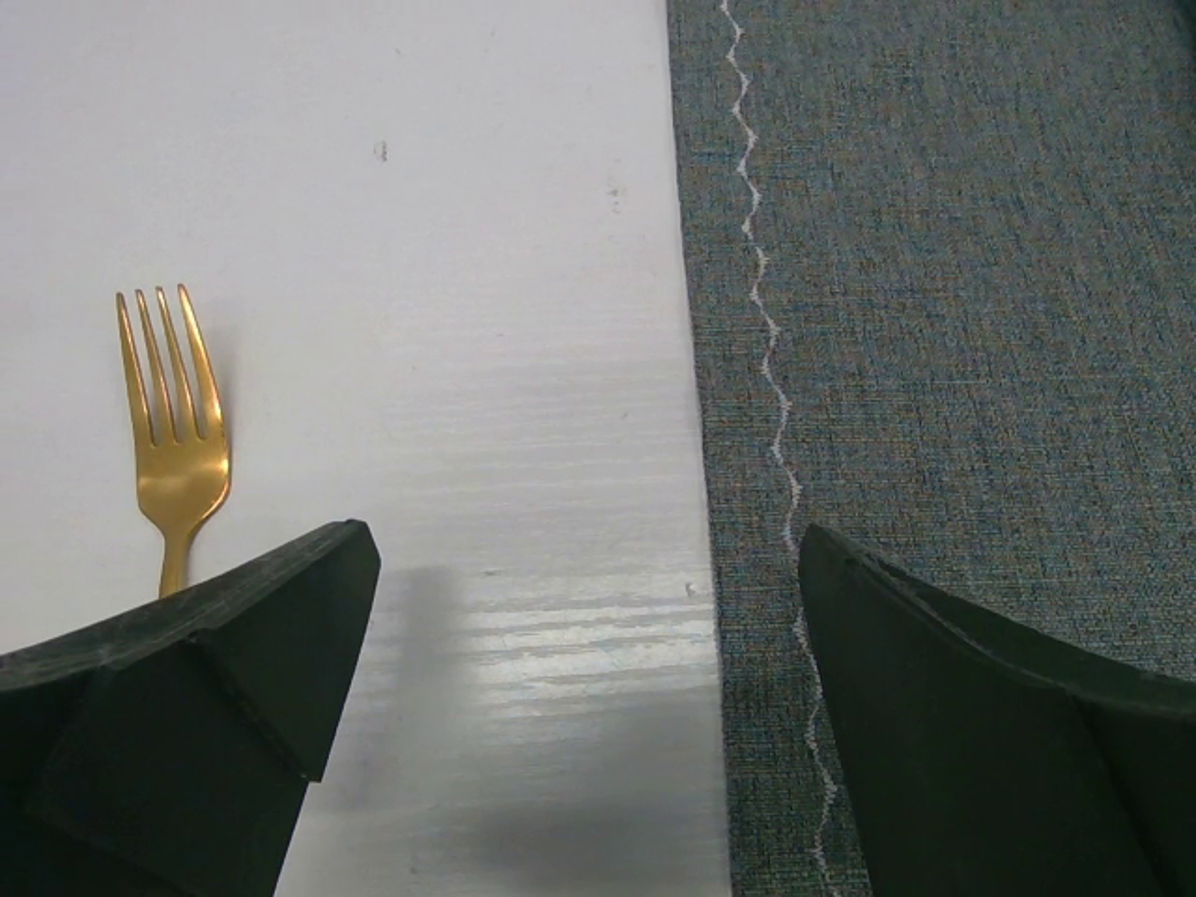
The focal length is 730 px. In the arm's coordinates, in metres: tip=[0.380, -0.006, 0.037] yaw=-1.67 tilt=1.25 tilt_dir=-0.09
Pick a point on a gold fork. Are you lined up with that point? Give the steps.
Gold fork: at (184, 462)
Going straight down, the gripper lands at: (592, 568)
Gap right in the picture ≈ -0.106 m
Gap up in the picture ≈ 0.026 m
Picture right, in the arm's axes = (cos(yaw), sin(yaw)) = (cos(-1.67), sin(-1.67)) = (-0.099, -0.995)
Picture up, in the arm's axes = (-sin(yaw), cos(yaw)) = (0.995, -0.099)
Move = gap right × picture right + gap up × picture up = -0.106 × (-0.099, -0.995) + 0.026 × (0.995, -0.099) = (0.036, 0.103) m
Target = tip + move = (0.380, -0.006) + (0.036, 0.103) = (0.416, 0.097) m
Length of the move = √(0.036² + 0.103²) = 0.109 m
Lined up (within 0.02 m)? 0.109 ≥ 0.02, so no
